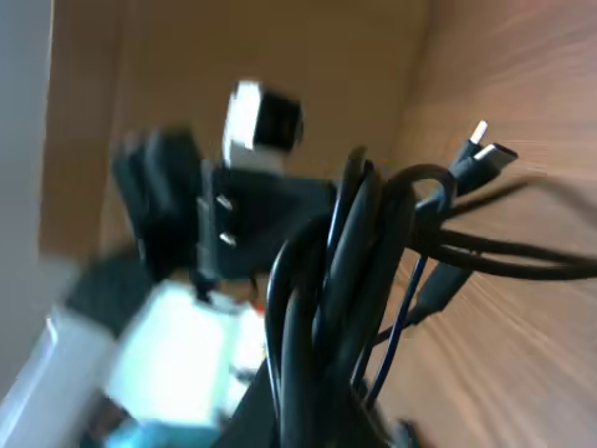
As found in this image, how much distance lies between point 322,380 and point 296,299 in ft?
0.053

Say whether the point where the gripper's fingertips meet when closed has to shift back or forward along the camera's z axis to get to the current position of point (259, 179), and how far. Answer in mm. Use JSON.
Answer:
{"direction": "forward", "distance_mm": 123}

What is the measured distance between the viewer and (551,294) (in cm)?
35.1

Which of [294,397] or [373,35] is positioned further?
[373,35]

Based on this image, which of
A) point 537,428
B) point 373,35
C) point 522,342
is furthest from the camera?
point 373,35

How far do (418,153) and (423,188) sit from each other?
0.083m

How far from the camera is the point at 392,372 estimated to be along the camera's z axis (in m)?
0.647

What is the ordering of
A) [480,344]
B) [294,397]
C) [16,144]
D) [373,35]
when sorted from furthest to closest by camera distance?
[16,144] > [373,35] > [480,344] > [294,397]

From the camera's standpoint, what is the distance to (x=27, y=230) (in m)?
2.201

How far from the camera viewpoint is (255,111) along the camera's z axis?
0.893 feet

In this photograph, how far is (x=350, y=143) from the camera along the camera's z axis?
33.61 inches

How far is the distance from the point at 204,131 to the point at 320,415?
33.14 inches

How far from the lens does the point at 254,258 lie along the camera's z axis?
215mm

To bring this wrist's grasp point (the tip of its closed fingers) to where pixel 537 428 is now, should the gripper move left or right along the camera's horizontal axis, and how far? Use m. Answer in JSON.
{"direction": "right", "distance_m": 0.203}

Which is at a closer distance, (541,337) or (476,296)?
(541,337)

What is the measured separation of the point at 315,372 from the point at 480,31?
2.106 ft

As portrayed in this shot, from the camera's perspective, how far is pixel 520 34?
0.476 meters

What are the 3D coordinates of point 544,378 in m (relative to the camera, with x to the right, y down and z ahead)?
(0.212, 0.133, 0.341)

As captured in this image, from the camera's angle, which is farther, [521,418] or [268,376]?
[521,418]

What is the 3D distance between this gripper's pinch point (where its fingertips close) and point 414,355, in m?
0.541

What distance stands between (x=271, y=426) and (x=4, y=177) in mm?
2602

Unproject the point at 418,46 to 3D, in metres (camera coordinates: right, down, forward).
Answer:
(0.246, -0.362, 0.816)

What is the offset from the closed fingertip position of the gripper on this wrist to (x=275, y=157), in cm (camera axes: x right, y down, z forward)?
(-1.8, -8.2, 19.5)

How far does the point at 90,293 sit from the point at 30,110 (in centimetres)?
222.6

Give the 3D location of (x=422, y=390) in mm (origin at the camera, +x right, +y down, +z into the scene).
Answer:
(167, 225, 541)

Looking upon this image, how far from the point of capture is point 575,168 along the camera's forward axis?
0.352 meters

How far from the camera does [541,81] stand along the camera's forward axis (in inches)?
16.60
